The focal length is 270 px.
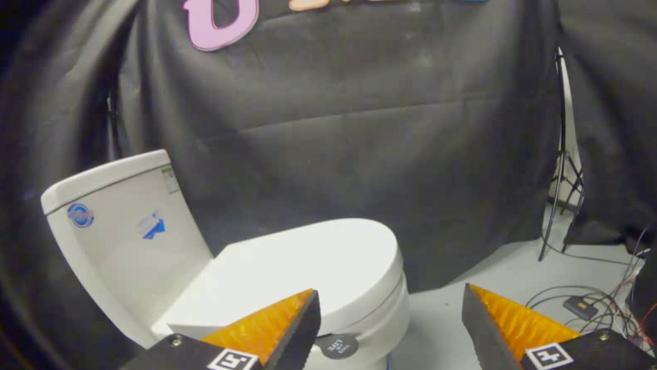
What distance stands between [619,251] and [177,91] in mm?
1628

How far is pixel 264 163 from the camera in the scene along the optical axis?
0.90m

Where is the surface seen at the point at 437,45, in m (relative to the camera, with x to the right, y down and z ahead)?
(0.319, -0.523, 0.726)

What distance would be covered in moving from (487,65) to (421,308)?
868 millimetres

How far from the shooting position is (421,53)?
0.74 metres

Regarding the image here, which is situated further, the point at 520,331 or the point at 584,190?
the point at 584,190

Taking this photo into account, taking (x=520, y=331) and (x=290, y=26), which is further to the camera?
(x=290, y=26)

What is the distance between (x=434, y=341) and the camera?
0.49 meters

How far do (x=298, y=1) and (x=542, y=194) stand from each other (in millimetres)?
1155

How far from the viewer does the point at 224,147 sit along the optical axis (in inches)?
34.91

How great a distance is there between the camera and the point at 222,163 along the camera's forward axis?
2.950 feet

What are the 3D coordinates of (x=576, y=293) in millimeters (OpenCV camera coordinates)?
(602, 324, 423)

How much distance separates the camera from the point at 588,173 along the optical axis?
62.0cm

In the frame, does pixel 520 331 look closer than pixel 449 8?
Yes

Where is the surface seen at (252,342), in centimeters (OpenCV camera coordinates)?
(-3.4, 6.9, 8.9)

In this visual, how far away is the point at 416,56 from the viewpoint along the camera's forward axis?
29.43 inches

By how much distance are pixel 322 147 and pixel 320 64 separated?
306 millimetres

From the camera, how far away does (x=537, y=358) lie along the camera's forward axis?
0.157 ft

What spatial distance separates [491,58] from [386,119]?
0.43 meters

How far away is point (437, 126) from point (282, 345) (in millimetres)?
799

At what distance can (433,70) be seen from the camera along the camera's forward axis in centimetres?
73.9
